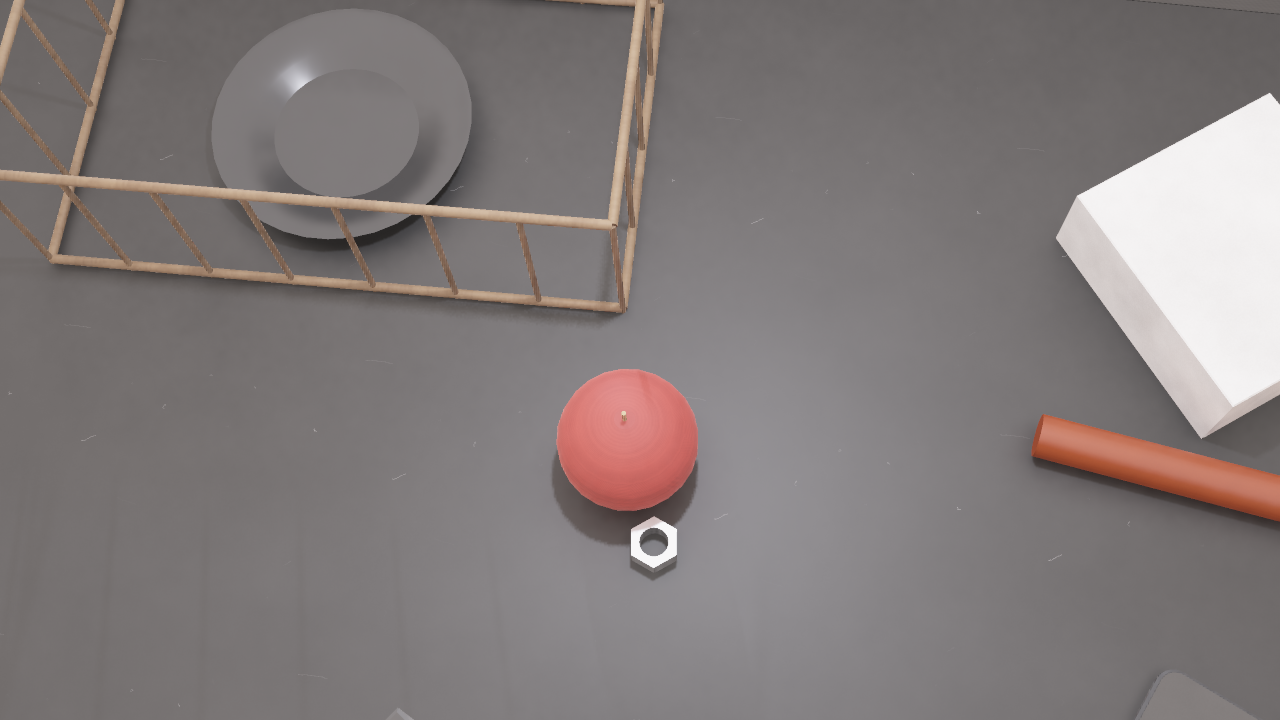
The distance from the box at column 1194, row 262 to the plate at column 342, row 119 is 52.3 centimetres.
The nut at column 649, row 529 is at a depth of 86.3 centimetres.
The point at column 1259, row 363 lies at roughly 83.5 centimetres from the camera.
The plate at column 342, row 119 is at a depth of 97.3 centimetres.
